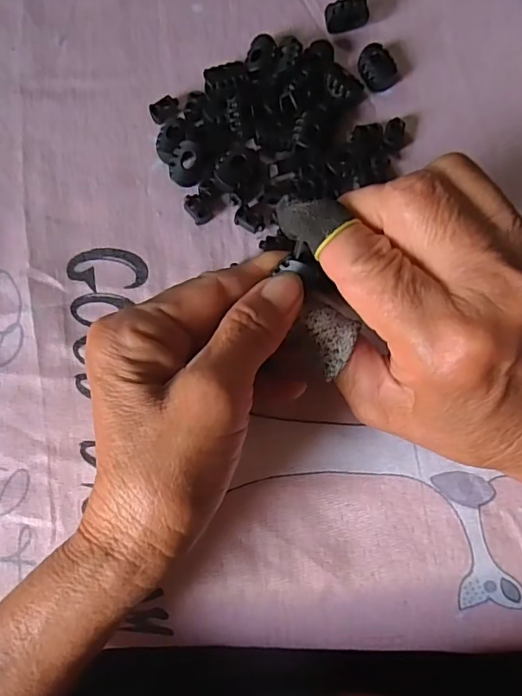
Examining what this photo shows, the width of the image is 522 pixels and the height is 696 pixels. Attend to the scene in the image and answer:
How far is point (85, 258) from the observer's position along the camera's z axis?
256 millimetres

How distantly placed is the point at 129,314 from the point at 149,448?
5.3cm

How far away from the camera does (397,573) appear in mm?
231

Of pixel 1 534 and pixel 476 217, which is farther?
pixel 1 534

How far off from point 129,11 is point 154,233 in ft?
0.43

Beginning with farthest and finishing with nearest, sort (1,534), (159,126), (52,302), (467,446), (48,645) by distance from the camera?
(159,126) → (52,302) → (1,534) → (467,446) → (48,645)

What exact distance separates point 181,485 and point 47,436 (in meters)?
0.11

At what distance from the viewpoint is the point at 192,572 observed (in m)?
0.22

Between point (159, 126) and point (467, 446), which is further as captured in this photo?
point (159, 126)

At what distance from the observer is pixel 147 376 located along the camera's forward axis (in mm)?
174

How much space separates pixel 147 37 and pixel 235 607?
0.30 metres

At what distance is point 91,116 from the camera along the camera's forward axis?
0.27 metres

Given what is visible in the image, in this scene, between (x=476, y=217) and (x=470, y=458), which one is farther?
(x=470, y=458)

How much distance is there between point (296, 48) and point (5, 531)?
0.28 metres

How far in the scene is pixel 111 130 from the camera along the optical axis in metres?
0.27

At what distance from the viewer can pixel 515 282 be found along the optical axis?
0.16 metres

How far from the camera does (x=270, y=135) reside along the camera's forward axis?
0.27 meters

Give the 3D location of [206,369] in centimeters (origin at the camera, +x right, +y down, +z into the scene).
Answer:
(-1.9, 0.8, 16.7)

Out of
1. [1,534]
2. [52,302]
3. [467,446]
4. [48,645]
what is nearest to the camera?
[48,645]

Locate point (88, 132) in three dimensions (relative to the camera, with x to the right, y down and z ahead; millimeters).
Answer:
(-93, -114, 271)

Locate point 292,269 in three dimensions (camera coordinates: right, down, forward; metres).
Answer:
(0.011, -0.030, 0.201)

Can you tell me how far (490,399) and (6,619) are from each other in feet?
0.60

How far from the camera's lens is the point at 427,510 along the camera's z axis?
238 millimetres
